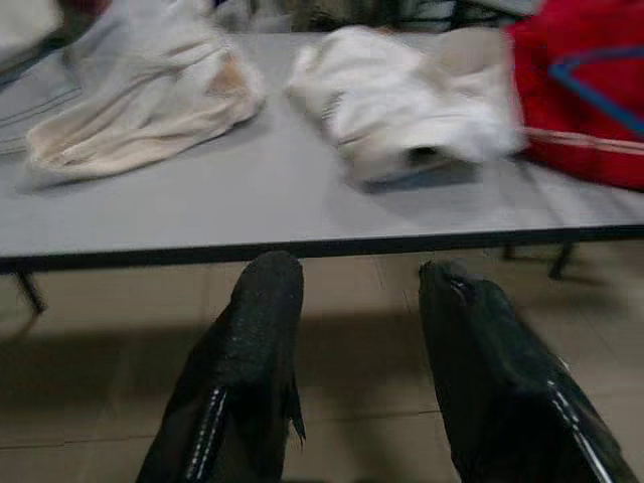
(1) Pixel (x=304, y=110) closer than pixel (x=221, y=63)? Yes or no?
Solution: No
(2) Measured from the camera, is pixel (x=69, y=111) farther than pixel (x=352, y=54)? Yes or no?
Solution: No
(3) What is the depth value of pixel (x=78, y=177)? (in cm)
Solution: 33.7
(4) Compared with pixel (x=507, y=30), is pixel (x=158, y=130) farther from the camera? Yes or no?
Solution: No
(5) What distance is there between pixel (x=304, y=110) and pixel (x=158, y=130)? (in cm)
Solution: 17.3
